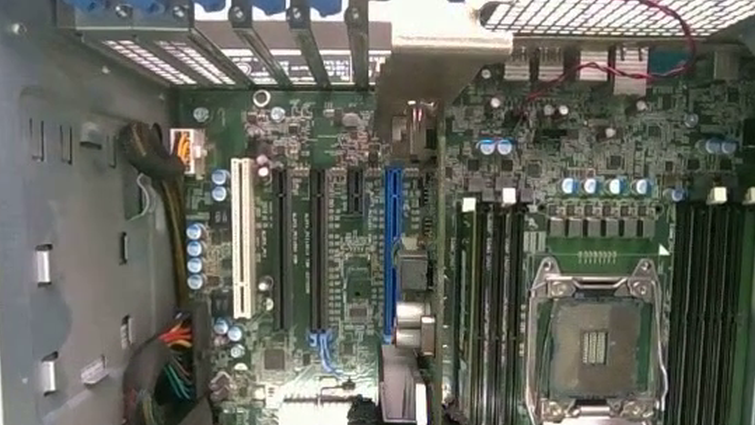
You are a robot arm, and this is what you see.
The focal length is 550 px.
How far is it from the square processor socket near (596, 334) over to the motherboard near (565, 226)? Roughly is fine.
The distance from the square processor socket near (596, 334) to the motherboard near (565, 226) is 6 cm.

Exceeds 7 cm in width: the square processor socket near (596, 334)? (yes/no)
no

